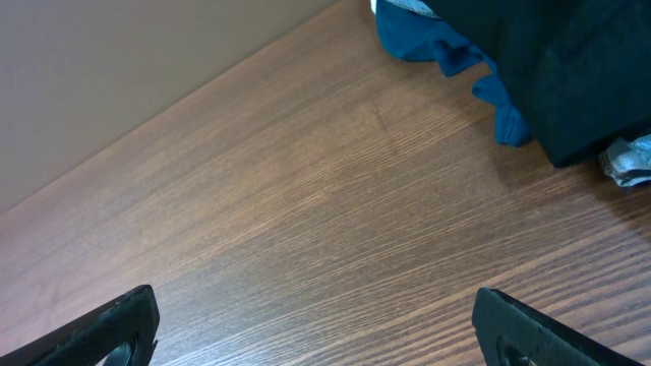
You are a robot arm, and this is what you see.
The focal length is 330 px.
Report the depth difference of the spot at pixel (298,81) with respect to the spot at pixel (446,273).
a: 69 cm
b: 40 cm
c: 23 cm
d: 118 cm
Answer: c
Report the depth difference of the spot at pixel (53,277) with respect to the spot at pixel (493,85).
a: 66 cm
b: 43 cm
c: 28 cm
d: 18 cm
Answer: d
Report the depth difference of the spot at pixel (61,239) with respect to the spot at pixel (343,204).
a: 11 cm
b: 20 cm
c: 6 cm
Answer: b
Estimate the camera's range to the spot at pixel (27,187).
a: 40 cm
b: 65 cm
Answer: b
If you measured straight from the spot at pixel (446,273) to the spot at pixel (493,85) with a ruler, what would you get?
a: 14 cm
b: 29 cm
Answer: a
